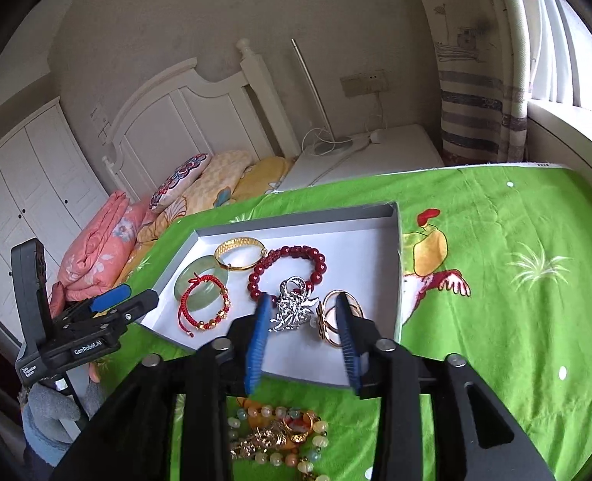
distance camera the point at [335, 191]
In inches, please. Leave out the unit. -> 12.9
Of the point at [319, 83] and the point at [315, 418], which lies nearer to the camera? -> point at [315, 418]
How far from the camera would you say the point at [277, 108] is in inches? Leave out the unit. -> 34.1
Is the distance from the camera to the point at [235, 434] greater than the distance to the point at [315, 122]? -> no
